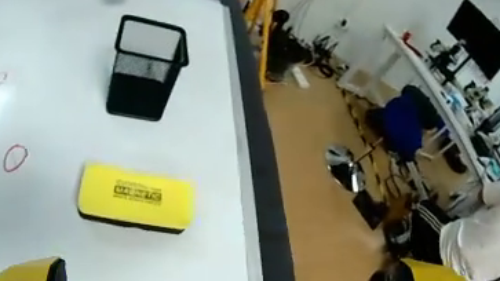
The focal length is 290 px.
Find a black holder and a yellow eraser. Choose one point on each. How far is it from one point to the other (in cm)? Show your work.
Black holder: at (145, 83), depth ≈ 30.1 cm
Yellow eraser: at (120, 197), depth ≈ 25.0 cm
Gap across the image ≈ 11.4 cm
Depth gap = 30.1 - 25.0 = 5.1 cm
Distance = sqrt(gap across the image^2 + depth gap^2) = sqrt(11.4^2 + 5.1^2) = 12.5 cm
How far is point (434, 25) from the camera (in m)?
2.64
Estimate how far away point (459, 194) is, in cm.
249.0
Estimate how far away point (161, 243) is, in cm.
26.5
